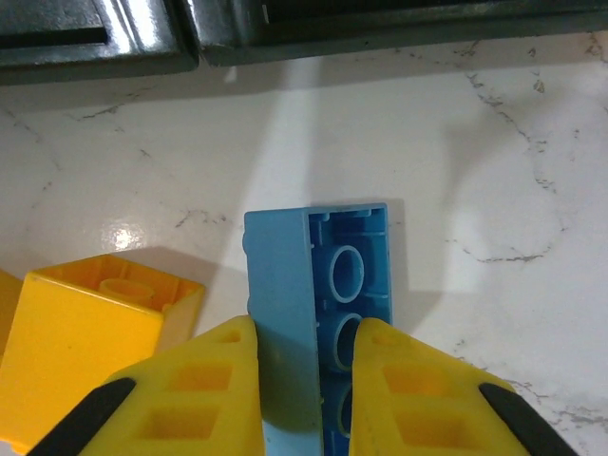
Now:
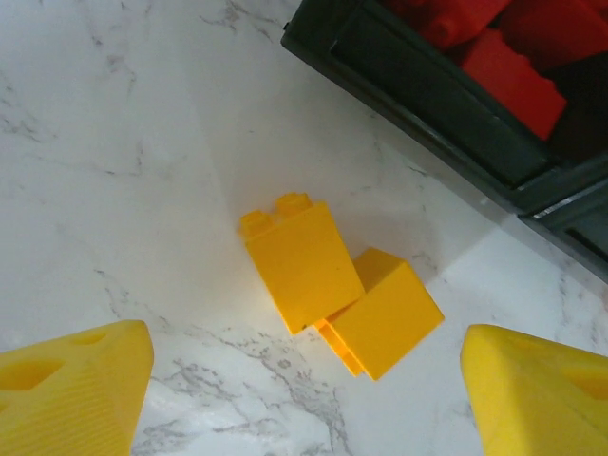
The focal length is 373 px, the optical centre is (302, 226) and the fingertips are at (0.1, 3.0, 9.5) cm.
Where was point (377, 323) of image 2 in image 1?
[43, 393]
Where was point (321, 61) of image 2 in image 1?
out of view
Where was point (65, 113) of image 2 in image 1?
out of view
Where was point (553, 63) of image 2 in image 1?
out of view
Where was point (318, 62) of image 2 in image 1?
out of view
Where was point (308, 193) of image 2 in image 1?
out of view
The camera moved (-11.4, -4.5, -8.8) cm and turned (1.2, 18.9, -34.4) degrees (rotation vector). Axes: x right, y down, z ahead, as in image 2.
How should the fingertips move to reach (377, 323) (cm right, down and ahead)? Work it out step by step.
Match in image 1: (43, 393)
Lens distortion: small
With the camera's turn undone = (43, 393) rotated by (-1.2, -18.9, 34.4) degrees = (-291, 176)
Parallax in x = -291 - 377 = -668 px
Pixels from centre = -291 - 302 = -593 px
Depth = (focal length * move right - pixels from centre * move ahead) / parallax = (373 * (-11.4) - (-593) * (-8.8)) / (-668) = (-4252.2 - 5218.4) / (-668) = -9470.6 / (-668) = 14.2 cm
Right of the camera = (x - centre x) * depth / focal length = (377 - 302) * 14.2 / 373 = 2.9 cm
Down from the camera = (y - centre y) * depth / focal length = (323 - 226) * 14.2 / 373 = 3.7 cm
Offset = (right, down, depth) - fingertips = (2.9, 3.7, 14.2) - (0.1, 3.0, 9.5) = (2.8, 0.7, 4.7) cm
Would the fingertips close on that exact spot? no
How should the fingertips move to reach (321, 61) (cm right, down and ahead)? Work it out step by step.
Match in image 1: out of view, so can't triangulate
Estimated depth ~ 12.6 cm
Right of the camera = (x - centre x) * depth / focal length = (321 - 302) * 12.6 / 373 = 0.6 cm
Down from the camera = (y - centre y) * depth / focal length = (61 - 226) * 12.6 / 373 = -5.6 cm
Offset = (right, down, depth) - fingertips = (0.6, -5.6, 12.6) - (0.1, 3.0, 9.5) = (0.5, -8.6, 3.1) cm
Would the fingertips close on that exact spot? no
